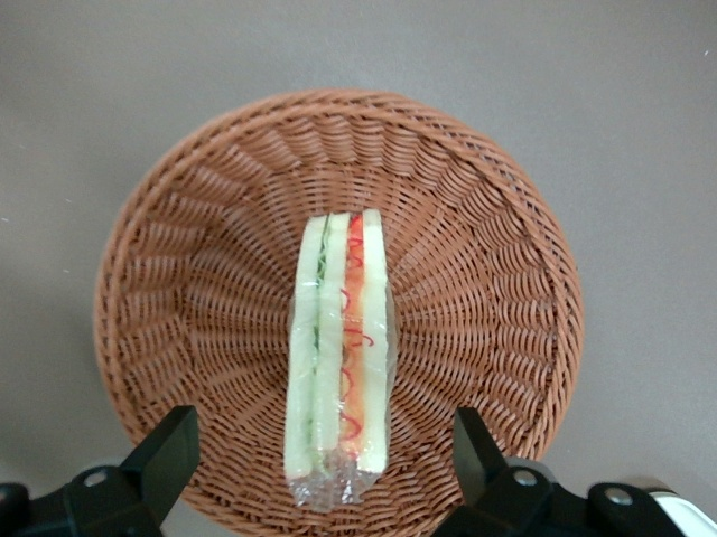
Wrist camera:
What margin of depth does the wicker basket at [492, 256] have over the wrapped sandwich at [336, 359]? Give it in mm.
79 mm
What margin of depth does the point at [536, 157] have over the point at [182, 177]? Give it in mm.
44 mm
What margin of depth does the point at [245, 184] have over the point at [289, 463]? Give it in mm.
91 mm
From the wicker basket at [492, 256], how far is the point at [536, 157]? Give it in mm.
74 mm
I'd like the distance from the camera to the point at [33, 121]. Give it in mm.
291 mm
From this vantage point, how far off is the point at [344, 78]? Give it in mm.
285 mm
